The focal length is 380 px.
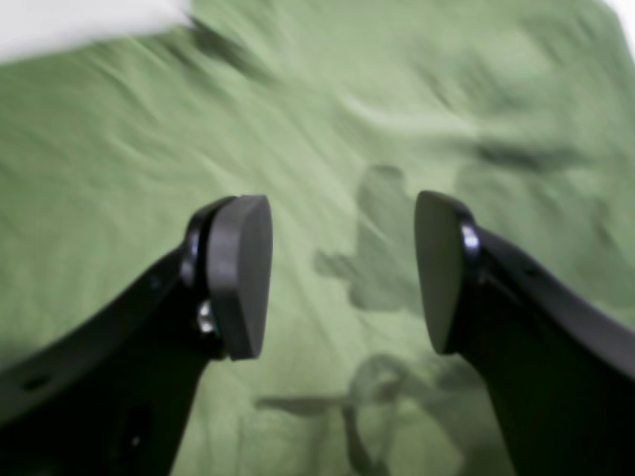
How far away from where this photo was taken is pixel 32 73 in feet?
0.949

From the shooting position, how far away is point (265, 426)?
242 millimetres

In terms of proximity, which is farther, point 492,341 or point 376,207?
point 376,207

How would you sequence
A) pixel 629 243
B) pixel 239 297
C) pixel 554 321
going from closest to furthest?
pixel 554 321
pixel 239 297
pixel 629 243

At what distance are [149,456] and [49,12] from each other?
0.342 metres

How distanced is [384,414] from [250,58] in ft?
0.788

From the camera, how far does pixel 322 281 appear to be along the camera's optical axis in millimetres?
242

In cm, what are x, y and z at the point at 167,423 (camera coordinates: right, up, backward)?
(-2.9, -3.7, -7.7)

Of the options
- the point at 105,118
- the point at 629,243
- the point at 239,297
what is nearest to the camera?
the point at 239,297

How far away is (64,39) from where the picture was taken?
285mm

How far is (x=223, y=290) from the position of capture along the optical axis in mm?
83

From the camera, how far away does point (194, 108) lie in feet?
0.862

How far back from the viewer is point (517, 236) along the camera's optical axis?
214 millimetres

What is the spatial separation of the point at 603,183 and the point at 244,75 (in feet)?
0.743

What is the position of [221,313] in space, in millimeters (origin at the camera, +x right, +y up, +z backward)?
(-21, -17, -86)

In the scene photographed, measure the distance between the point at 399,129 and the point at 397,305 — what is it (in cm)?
10.8

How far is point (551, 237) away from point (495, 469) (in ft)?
0.448

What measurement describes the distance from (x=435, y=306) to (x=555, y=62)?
19.7 cm

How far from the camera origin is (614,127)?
0.204 metres

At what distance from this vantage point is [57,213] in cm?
28.2

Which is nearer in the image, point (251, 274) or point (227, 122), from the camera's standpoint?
point (251, 274)

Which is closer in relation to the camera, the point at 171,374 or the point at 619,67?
the point at 171,374

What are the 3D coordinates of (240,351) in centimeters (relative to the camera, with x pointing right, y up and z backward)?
(-1.8, -2.7, -9.2)
